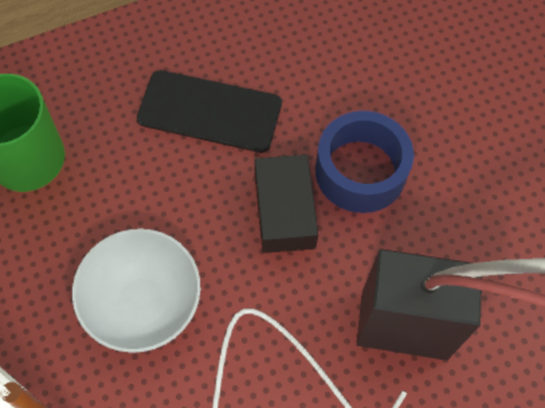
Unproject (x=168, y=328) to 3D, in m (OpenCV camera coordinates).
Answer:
(-0.105, 0.125, 0.805)

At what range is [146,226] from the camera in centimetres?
86.3

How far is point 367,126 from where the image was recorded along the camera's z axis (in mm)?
880

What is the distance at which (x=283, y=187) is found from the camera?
84.2 cm

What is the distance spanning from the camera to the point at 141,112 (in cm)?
91.3

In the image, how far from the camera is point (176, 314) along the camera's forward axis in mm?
813

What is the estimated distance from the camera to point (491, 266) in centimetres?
62.5

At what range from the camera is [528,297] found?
22.25 inches

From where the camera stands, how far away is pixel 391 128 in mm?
865

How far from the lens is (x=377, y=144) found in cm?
90.5
